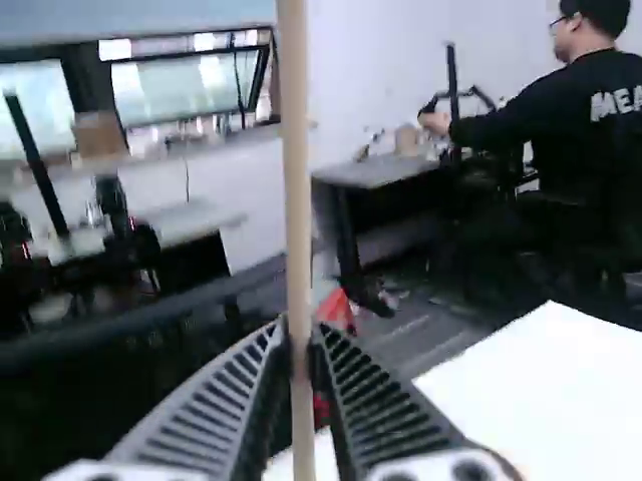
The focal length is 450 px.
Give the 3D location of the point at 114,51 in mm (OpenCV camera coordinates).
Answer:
(-916, -844, 2015)

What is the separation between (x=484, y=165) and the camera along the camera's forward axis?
6.666ft

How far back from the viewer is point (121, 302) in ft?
4.329

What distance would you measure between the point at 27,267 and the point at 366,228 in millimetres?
1792

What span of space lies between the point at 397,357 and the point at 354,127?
1.307 meters

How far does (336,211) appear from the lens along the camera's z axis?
2455 mm

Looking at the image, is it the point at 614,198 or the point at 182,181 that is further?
the point at 182,181

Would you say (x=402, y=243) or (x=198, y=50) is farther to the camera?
(x=402, y=243)

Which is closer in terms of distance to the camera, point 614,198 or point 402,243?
point 614,198

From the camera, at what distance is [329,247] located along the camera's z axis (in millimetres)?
2602

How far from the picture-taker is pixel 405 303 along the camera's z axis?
238.0 cm

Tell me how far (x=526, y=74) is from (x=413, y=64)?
3.145ft

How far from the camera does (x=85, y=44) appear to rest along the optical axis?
197.1cm

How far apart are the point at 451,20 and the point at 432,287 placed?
62.73 inches

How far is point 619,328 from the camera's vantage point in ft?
2.004

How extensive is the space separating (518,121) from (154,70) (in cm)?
160.0

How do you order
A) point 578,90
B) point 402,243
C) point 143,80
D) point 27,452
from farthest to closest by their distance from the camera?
1. point 402,243
2. point 143,80
3. point 578,90
4. point 27,452

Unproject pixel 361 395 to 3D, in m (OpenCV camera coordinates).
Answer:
(0.008, 0.033, 0.096)

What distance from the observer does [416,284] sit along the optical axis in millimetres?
2568

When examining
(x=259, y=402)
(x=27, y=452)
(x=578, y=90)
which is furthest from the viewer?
(x=578, y=90)

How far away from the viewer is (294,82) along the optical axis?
0.107 meters

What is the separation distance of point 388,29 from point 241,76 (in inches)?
35.22

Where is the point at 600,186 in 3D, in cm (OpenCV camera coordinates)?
(90.9, -18.0, 148.3)
